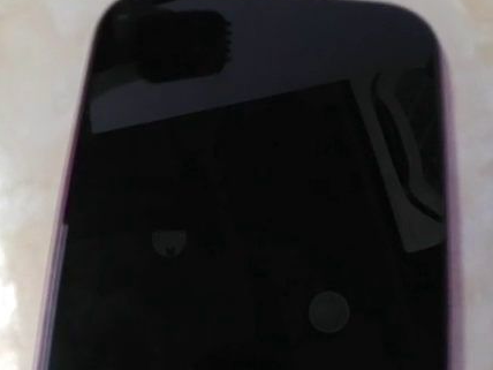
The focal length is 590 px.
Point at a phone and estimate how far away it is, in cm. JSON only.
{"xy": [243, 353], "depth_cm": 9.9}
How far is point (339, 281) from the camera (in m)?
0.10
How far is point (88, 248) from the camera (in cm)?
10.6
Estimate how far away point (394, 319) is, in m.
0.10
